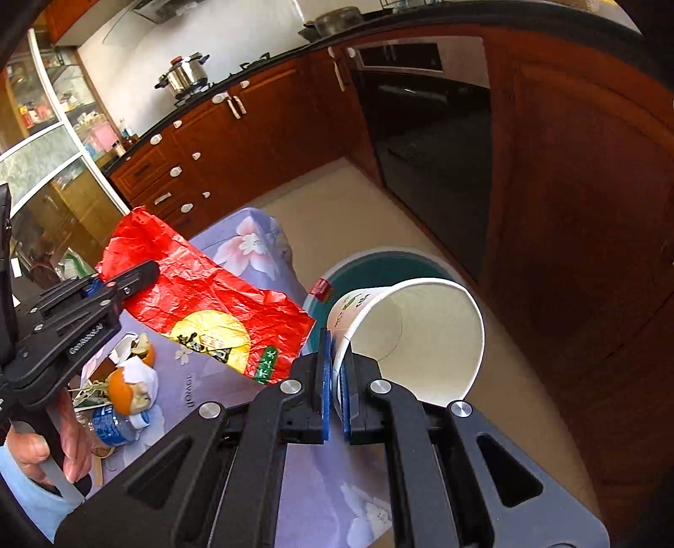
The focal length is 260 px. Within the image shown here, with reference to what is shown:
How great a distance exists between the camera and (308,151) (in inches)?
53.22

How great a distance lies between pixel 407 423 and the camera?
60 millimetres

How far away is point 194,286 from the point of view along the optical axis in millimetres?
193

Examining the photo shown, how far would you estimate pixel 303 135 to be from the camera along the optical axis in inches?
50.24

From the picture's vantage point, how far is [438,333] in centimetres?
14.1

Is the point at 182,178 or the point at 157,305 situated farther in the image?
the point at 182,178

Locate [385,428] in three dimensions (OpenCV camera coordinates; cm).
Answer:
(1.5, 4.6, 6.5)

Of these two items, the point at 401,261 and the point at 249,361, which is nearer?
the point at 249,361

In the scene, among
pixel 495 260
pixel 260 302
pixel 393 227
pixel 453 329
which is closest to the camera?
pixel 453 329

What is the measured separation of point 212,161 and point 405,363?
141.0cm

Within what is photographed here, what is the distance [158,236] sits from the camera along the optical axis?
0.554ft

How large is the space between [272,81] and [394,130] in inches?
31.13

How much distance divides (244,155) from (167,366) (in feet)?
4.015

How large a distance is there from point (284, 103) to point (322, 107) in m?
0.200

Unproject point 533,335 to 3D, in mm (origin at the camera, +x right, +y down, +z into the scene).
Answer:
(452, 144, 445)

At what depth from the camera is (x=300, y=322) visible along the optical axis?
224mm

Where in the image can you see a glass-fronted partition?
(50, 139)

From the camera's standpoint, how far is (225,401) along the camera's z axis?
256 millimetres
